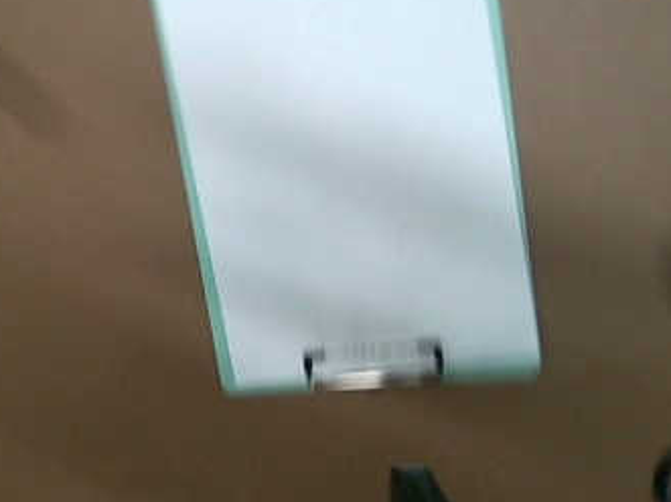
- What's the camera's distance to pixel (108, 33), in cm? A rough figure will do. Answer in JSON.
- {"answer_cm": 53}
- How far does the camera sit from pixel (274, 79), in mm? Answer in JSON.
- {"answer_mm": 523}
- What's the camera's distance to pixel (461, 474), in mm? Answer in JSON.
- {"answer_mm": 576}
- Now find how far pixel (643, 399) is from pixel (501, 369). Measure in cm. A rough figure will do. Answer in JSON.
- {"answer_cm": 9}
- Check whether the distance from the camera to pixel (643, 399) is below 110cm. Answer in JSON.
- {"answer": true}
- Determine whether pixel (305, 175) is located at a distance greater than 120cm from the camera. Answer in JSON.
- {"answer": false}
